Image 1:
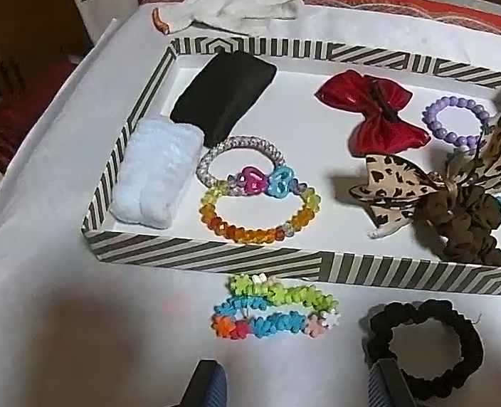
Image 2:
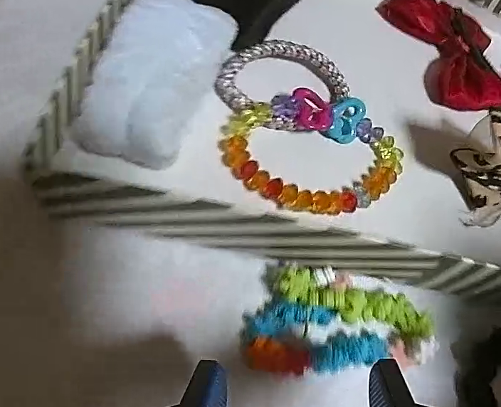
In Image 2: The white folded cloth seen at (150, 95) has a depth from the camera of 16 cm.
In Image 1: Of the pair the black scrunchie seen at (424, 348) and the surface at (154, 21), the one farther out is the surface at (154, 21).
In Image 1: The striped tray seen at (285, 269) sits 26 cm from the camera.
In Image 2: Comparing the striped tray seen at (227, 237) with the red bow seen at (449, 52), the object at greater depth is the red bow.
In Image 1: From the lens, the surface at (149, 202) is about 28 cm away.
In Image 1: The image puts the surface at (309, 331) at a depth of 24 cm.
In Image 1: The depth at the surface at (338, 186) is 31 cm.
